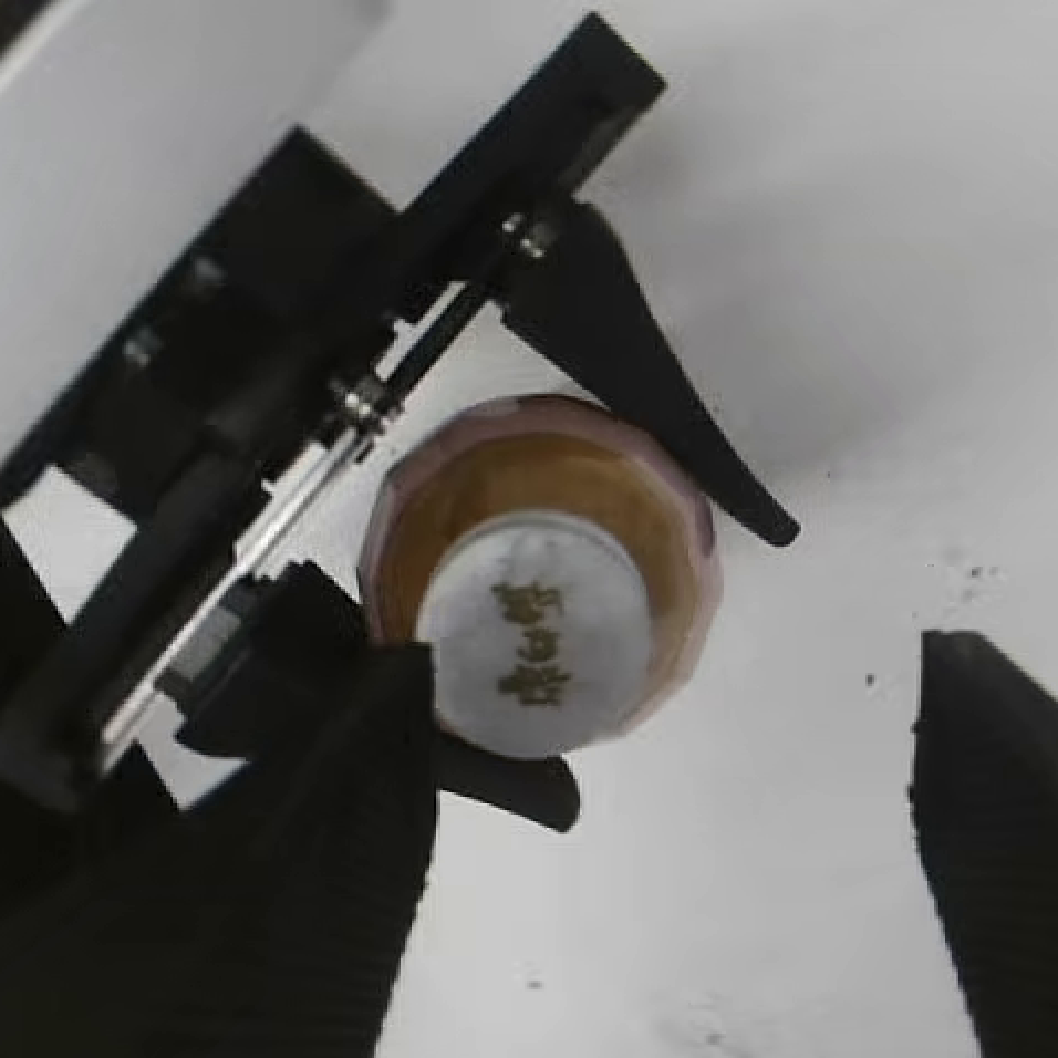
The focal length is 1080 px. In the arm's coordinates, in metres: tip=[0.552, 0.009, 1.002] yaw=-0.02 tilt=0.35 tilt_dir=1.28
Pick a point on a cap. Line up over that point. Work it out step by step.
Cap: pixel (538, 636)
Spot straight below the gripper: (648, 629)
Offset right in the image ≈ -0.015 m
Offset up in the image ≈ 0.009 m
Image right, in the arm's axes = (cos(yaw), sin(yaw)) = (cos(-0.02), sin(-0.02)) = (1.000, -0.020)
Image up, in the arm's axes = (-sin(yaw), cos(yaw)) = (0.020, 1.000)
Move = offset right · image right + offset up · image up = -0.015 · (1.000, -0.020) + 0.009 · (0.020, 1.000) = (-0.015, 0.009) m
Goal = tip + move = (0.552, 0.009) + (-0.015, 0.009) = (0.537, 0.018) m
Distance to move = √((-0.015)² + 0.009²) = 0.017 m
Lined up to begin with (within 0.02 m)? 0.017 < 0.02, so yes
